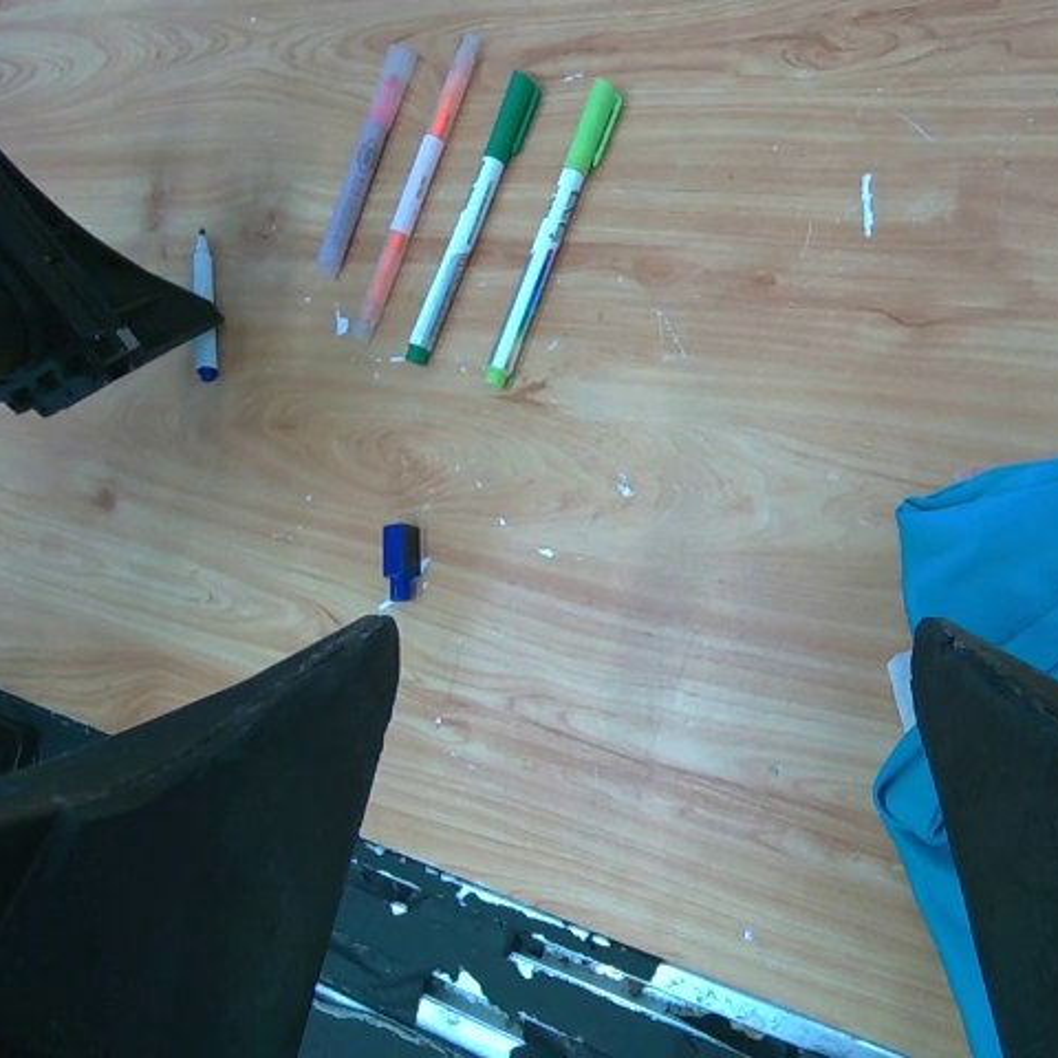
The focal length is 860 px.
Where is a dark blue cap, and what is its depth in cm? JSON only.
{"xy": [397, 538], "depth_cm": 37.1}
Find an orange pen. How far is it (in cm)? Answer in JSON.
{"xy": [424, 170], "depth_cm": 40.3}
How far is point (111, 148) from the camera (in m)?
0.51
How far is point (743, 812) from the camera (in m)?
0.31
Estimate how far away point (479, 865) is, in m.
0.35
